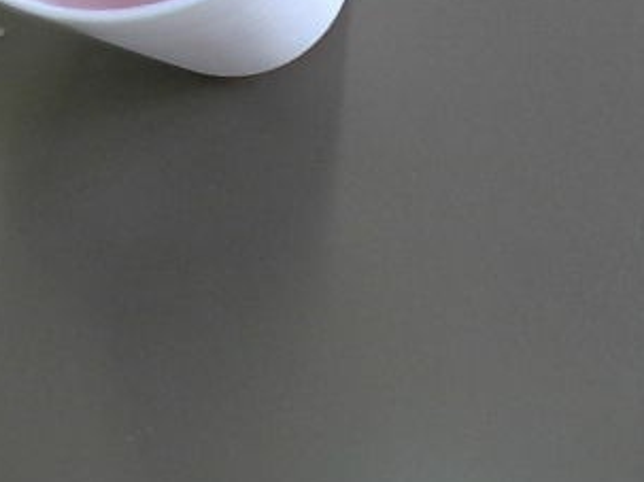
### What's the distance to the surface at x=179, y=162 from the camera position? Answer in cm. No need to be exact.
Roughly 24 cm

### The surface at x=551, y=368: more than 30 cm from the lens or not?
Nope

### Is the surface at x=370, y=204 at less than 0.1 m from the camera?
Nope

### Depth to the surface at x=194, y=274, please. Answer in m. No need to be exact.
Roughly 0.24 m

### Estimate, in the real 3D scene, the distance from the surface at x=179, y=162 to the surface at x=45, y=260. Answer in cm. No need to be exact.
Roughly 4 cm

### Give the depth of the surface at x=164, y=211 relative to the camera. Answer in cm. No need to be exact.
Roughly 24 cm

